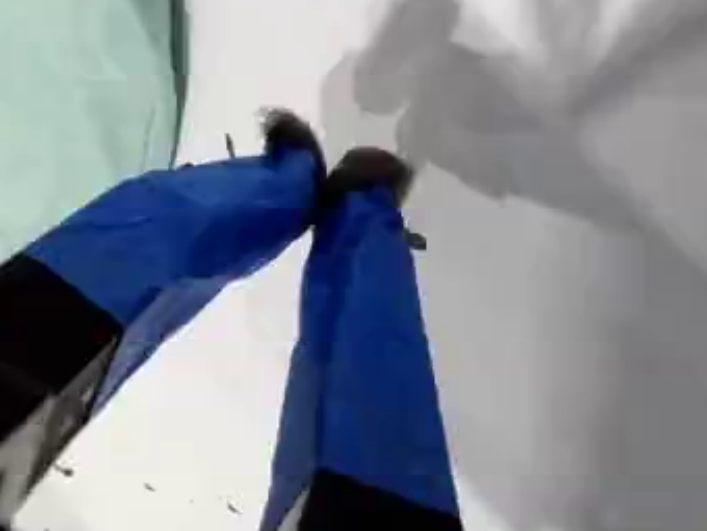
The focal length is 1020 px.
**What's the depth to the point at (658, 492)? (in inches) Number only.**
6.3

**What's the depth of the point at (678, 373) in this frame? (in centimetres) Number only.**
15.0

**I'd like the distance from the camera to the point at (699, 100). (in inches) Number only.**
5.3

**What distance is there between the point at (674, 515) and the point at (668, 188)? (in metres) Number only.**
0.052

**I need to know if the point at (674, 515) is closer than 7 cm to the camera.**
nope

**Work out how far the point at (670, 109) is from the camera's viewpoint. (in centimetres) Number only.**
13.7

